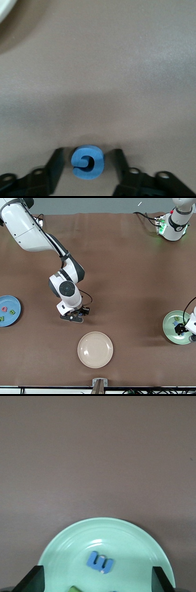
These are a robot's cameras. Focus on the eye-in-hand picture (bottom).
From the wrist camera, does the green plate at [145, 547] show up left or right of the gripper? The green plate at [145, 547]? right.
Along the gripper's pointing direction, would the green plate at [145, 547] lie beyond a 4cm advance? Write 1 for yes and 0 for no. 1
